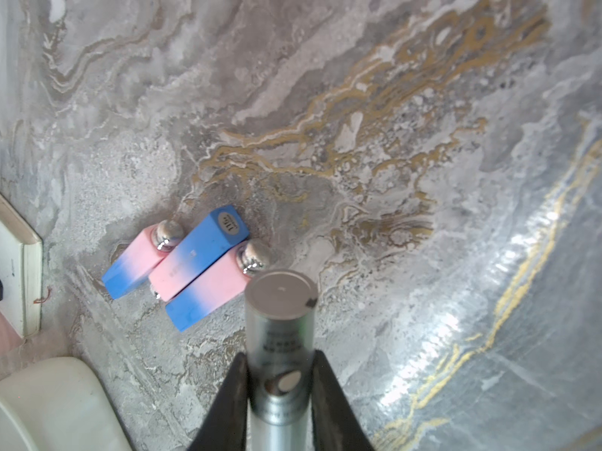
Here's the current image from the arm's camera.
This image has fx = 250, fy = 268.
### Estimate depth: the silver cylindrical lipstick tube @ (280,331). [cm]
about 7.1 cm

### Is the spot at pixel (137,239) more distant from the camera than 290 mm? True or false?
false

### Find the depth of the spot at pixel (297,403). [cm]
about 8.3 cm

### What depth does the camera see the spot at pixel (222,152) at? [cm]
about 13.3 cm

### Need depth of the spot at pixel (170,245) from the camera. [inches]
about 5.7 in

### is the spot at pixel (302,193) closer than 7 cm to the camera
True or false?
false

